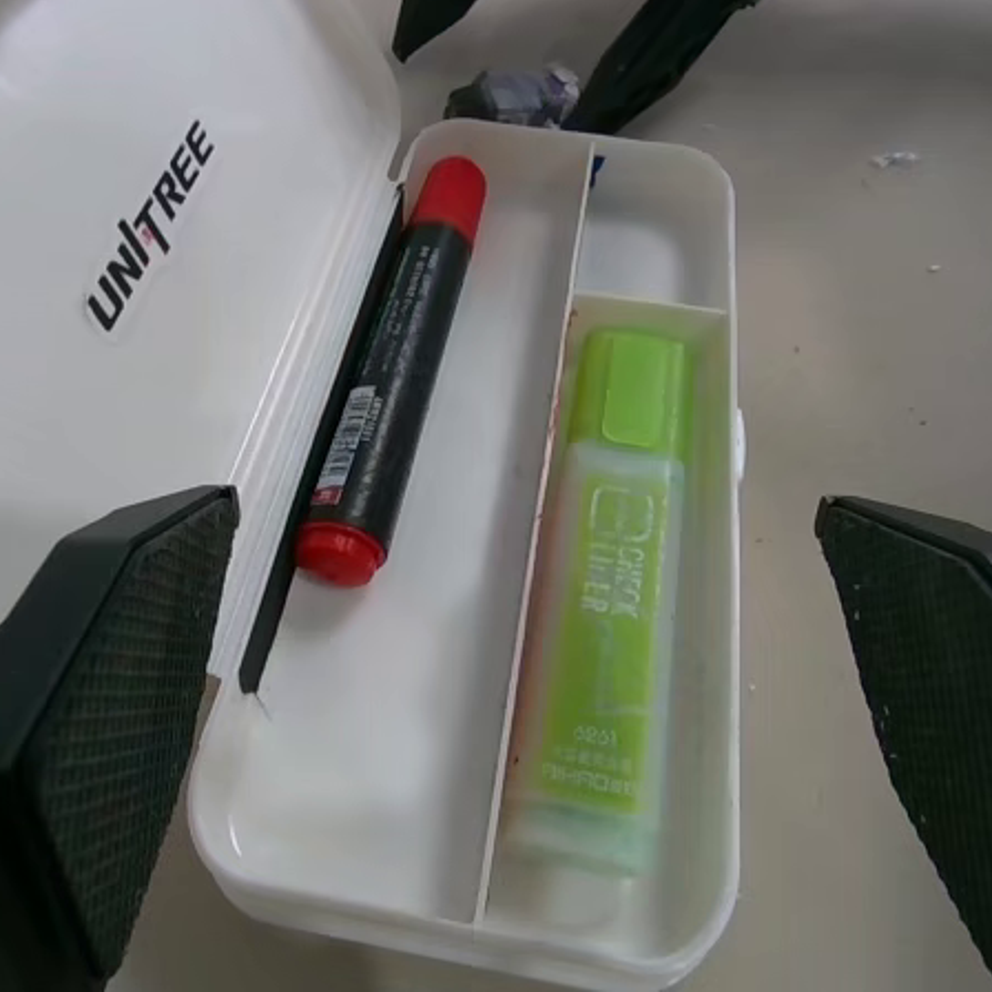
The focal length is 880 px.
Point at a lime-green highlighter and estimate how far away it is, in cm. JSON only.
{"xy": [592, 716], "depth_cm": 14.6}
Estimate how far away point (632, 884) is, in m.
0.139
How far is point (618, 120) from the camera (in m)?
0.244
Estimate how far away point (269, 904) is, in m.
0.132
